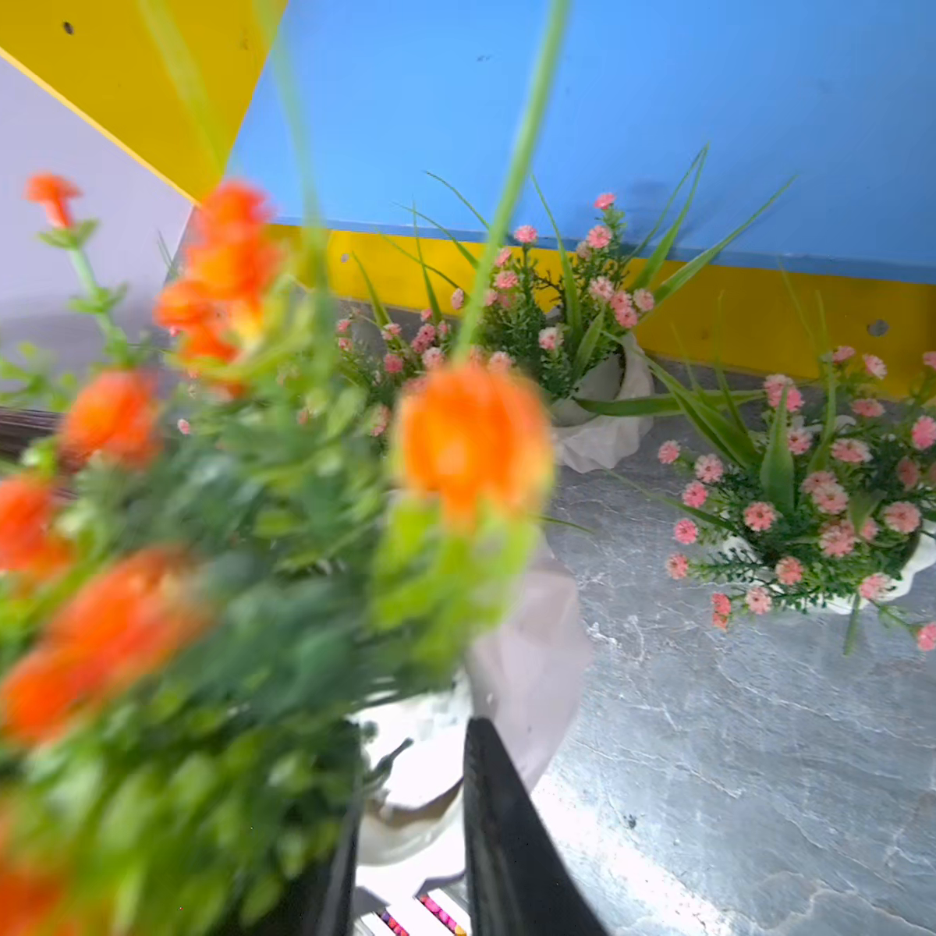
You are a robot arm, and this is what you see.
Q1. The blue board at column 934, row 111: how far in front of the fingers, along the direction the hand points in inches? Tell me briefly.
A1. 6.8 in along the approach axis.

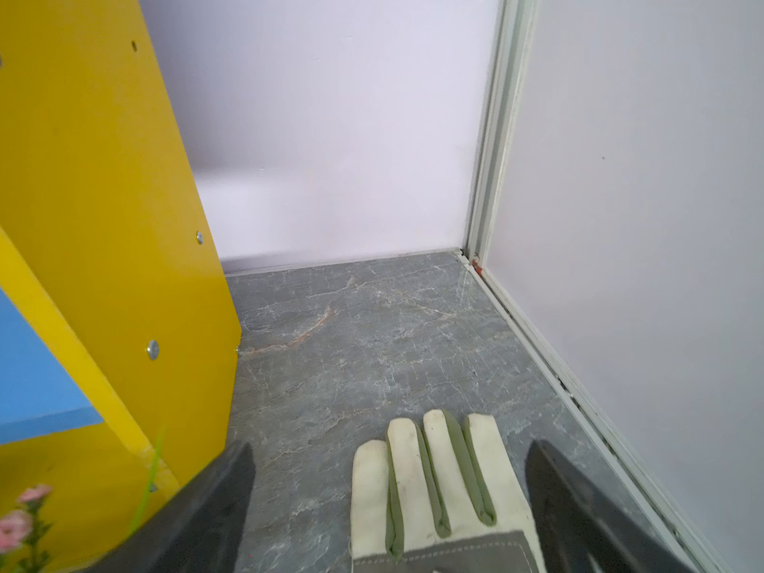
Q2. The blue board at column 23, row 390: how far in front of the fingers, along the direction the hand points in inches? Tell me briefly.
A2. 1.9 in along the approach axis.

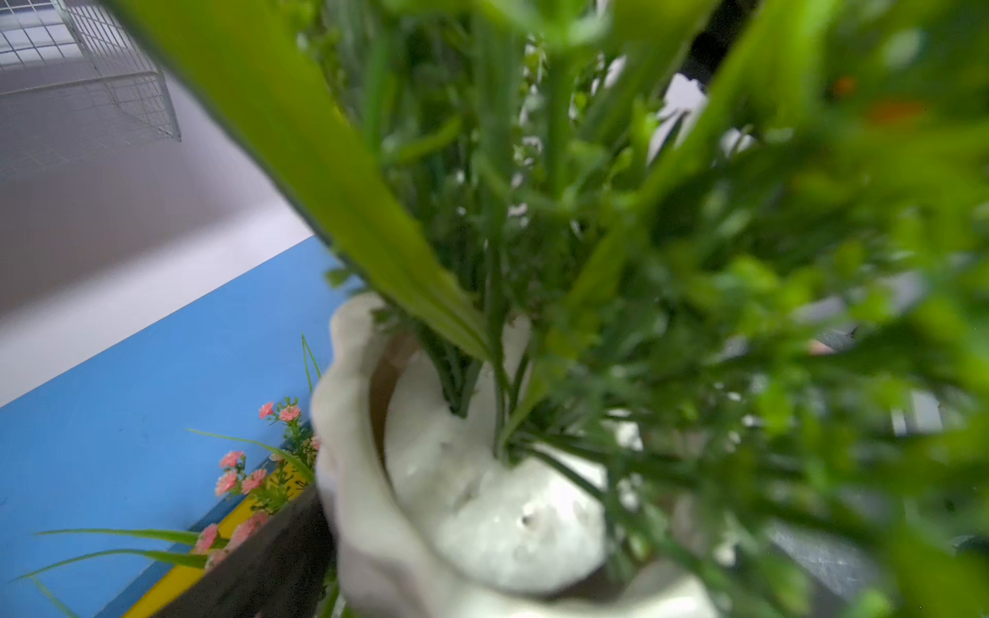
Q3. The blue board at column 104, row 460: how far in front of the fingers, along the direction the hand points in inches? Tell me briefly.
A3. 3.4 in along the approach axis.

